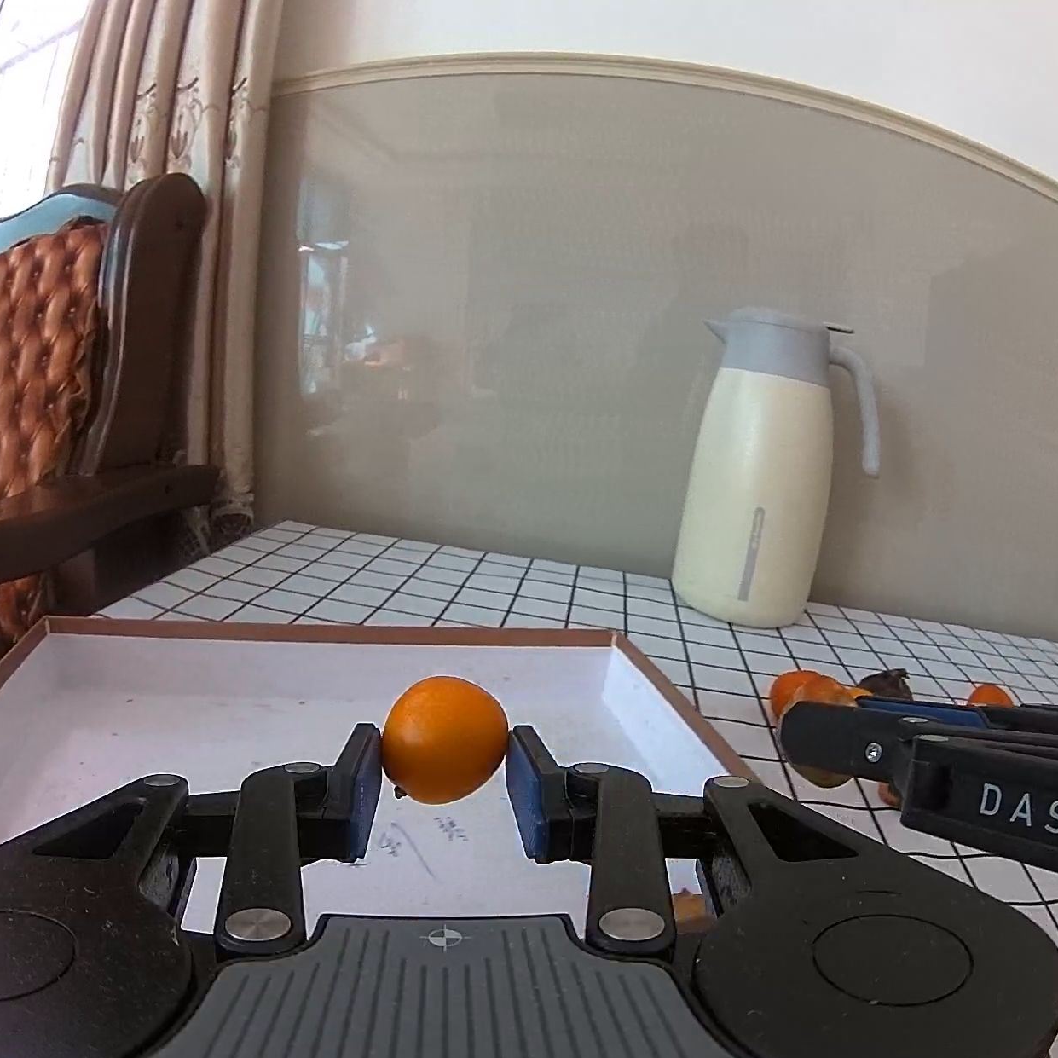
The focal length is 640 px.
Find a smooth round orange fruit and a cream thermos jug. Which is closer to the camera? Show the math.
Smooth round orange fruit: at (443, 731), depth ≈ 14.6 cm
Cream thermos jug: at (755, 504), depth ≈ 48.4 cm
Compare the depths: 14.6 < 48.4
Closer: smooth round orange fruit
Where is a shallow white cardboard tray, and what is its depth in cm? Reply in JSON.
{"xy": [93, 704], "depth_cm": 31.5}
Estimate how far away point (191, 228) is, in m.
0.599
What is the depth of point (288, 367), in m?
0.706
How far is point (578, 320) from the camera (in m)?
0.612
